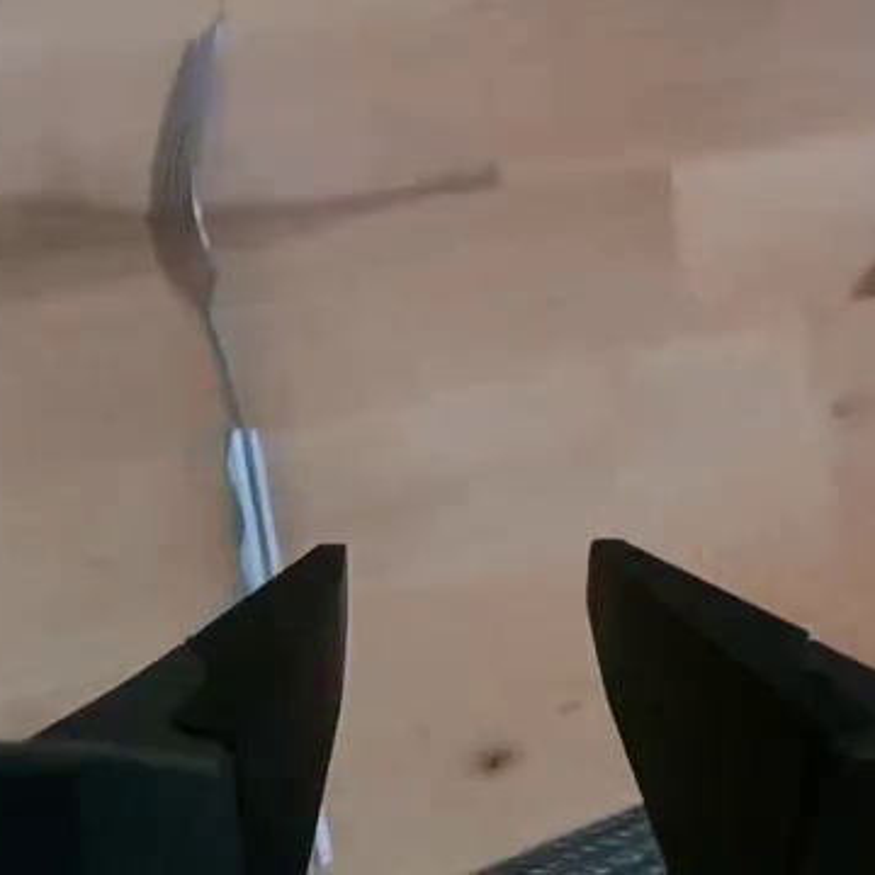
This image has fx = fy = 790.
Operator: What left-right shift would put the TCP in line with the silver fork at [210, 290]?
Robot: Seen from the wrist camera, the silver fork at [210, 290] is offset from the fingertips by 0.050 meters left.
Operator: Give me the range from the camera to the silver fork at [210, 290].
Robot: In camera coordinates, the silver fork at [210, 290] has a depth of 0.165 meters.
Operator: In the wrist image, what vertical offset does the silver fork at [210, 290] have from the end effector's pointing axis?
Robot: The up/down move of the end effector in its own frame that lines it up with the silver fork at [210, 290] is 0.030 meters up.
